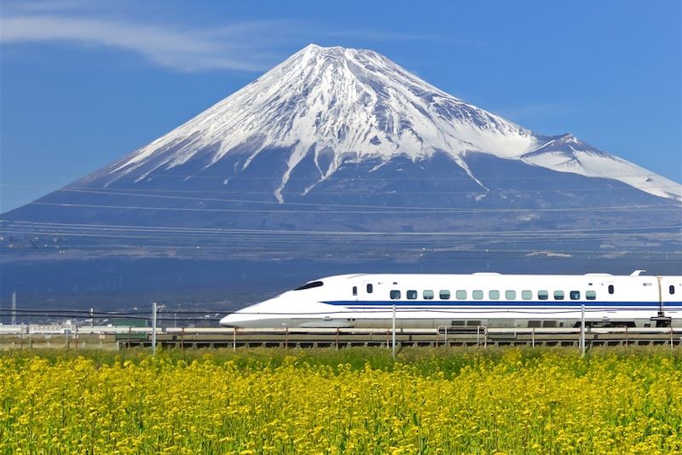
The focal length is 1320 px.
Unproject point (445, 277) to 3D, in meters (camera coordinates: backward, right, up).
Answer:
(-65.81, 5.22, -2.49)

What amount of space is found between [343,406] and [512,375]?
730 centimetres

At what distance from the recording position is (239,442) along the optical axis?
21.2 metres

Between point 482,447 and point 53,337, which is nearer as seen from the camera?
point 482,447

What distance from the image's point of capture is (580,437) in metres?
20.5

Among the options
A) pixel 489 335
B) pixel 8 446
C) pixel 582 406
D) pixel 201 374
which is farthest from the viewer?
pixel 489 335

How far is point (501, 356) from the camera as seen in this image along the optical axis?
43.2 m

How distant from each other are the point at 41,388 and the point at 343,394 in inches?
242

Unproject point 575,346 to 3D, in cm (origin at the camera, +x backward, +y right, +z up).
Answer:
(-5038, 896, -455)

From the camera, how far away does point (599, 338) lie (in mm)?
53531

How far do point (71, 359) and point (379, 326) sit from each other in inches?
1097

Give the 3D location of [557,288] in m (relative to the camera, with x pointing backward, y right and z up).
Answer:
(-65.94, 10.87, -3.05)

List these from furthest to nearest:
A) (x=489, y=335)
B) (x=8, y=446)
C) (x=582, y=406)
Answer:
1. (x=489, y=335)
2. (x=582, y=406)
3. (x=8, y=446)

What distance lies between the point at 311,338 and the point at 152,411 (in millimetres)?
27105

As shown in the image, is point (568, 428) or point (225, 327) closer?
point (568, 428)

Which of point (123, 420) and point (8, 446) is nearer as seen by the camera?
point (8, 446)

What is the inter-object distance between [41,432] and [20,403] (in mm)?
3366

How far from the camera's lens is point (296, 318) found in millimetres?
63719

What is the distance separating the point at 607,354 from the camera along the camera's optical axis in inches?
1693

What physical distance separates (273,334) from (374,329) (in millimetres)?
8887

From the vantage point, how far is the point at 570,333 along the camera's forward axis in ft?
188

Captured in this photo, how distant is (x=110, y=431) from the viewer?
22344 mm

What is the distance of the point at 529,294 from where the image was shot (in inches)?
2581
